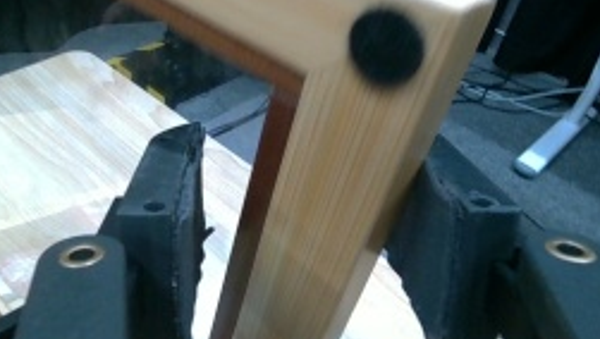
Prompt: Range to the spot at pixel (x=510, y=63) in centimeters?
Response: 202 cm

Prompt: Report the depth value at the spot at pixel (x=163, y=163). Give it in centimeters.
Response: 8 cm

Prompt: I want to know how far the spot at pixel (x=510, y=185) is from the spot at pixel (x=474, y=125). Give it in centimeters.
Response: 27 cm

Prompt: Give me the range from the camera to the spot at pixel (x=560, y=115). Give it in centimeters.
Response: 185 cm

